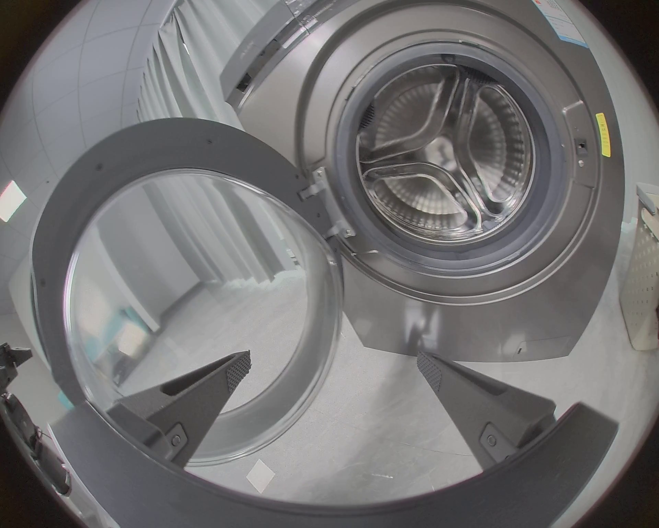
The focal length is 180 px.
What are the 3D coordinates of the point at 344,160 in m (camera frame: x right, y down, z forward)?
(0.021, -0.153, 0.245)

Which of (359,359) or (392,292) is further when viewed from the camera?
(359,359)

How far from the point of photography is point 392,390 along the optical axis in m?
0.401

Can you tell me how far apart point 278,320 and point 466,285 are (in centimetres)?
91.7

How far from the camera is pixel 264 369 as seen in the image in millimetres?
665

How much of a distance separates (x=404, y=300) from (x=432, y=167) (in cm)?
35.9

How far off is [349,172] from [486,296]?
0.306 meters

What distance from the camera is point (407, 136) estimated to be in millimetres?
388

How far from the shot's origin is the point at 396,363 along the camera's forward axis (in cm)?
46.5

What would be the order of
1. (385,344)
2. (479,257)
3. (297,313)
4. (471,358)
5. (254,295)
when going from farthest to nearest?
(254,295), (297,313), (385,344), (471,358), (479,257)

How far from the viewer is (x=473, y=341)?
0.988ft

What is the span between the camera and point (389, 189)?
0.509 m

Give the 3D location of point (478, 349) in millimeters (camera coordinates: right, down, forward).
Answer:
(333, 194, 304)

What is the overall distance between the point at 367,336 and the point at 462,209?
45.9cm

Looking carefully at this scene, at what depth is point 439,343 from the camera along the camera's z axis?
35.6 cm

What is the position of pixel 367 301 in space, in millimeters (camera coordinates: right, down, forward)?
(85, 87, 395)

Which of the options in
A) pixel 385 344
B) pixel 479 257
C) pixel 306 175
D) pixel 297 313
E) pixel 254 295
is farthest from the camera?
pixel 254 295

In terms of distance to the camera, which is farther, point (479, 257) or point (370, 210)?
point (370, 210)

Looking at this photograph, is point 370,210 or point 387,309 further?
point 387,309

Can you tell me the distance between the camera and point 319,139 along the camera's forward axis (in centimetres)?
24.6

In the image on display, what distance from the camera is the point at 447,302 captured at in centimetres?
28.7

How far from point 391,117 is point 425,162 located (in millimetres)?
153

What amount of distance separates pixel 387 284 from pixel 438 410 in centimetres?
33.7
